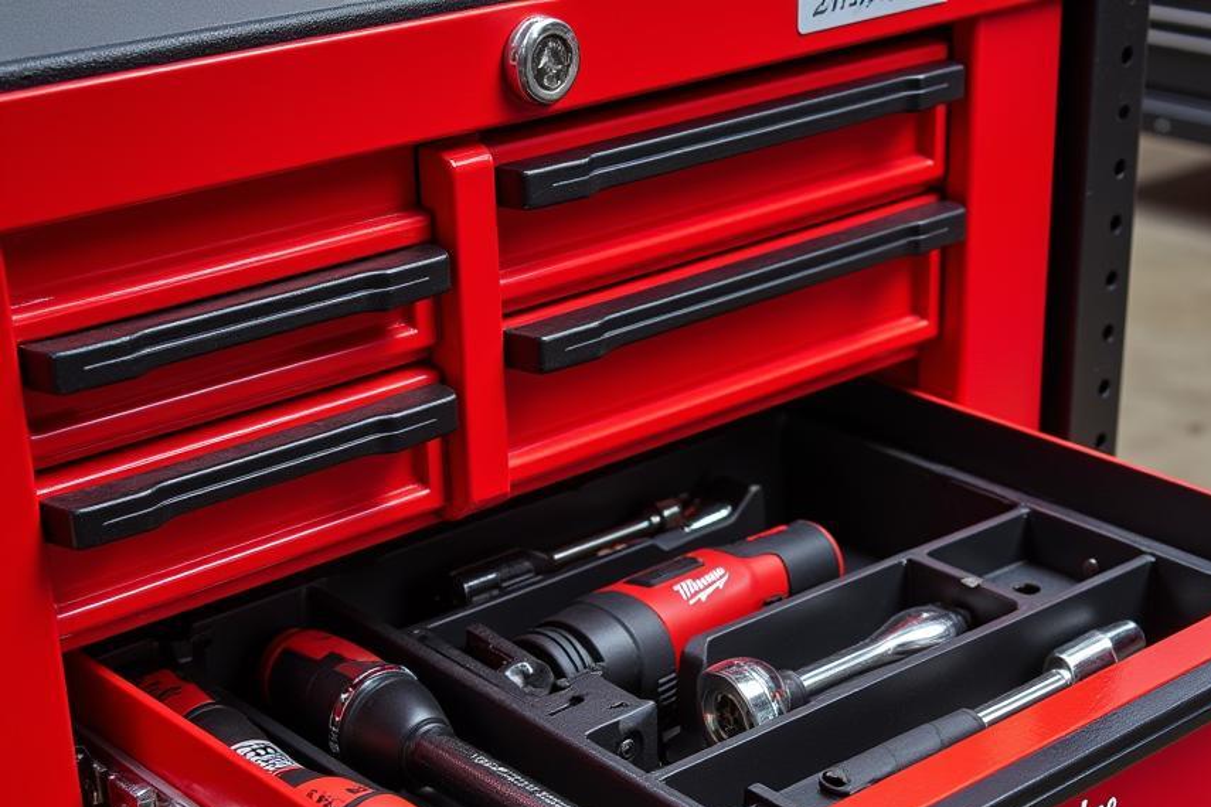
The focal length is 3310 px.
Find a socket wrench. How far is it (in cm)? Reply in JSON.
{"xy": [989, 712], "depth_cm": 179.3}
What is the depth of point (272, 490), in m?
1.731
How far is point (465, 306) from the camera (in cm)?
173.5
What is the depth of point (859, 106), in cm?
190.0
